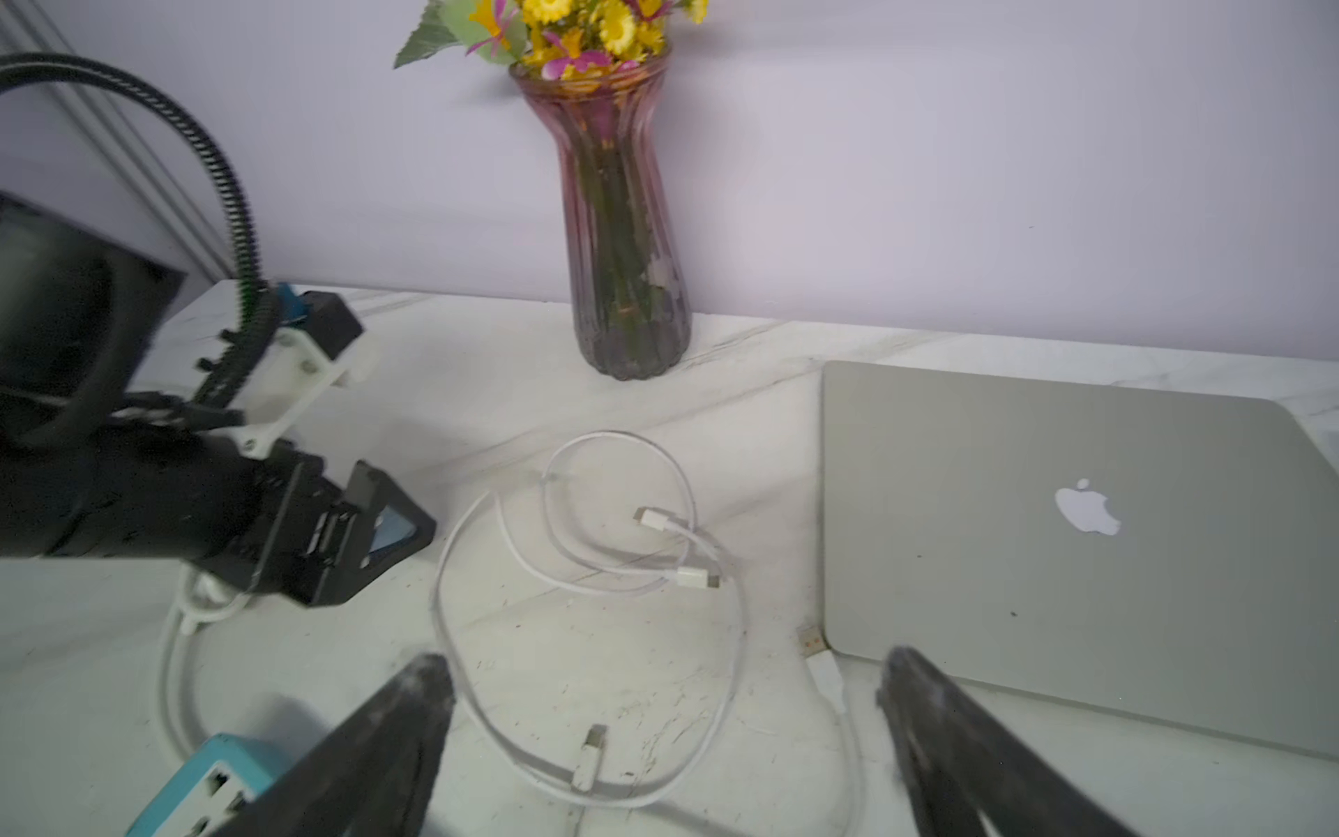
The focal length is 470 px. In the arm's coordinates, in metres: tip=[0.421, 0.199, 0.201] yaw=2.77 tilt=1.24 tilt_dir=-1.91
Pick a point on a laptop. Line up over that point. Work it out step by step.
Laptop: pixel (1051, 537)
Going straight down, the gripper lands at: (697, 813)
Offset right in the picture ≈ 0.221 m
Offset up in the picture ≈ 0.122 m
Picture right, in the arm's axes = (cos(yaw), sin(yaw)) = (cos(2.77), sin(2.77)) = (-0.932, 0.363)
Picture up, in the arm's axes = (-sin(yaw), cos(yaw)) = (-0.363, -0.932)
Move = offset right · picture right + offset up · picture up = 0.221 · (-0.932, 0.363) + 0.122 · (-0.363, -0.932) = (-0.250, -0.033) m
New position = tip + move = (0.421, 0.199) + (-0.250, -0.033) = (0.171, 0.166) m
Length of the move = √((-0.250)² + (-0.033)²) = 0.252 m
Lined up to begin with (within 0.02 m)? 0.252 ≥ 0.02, so no
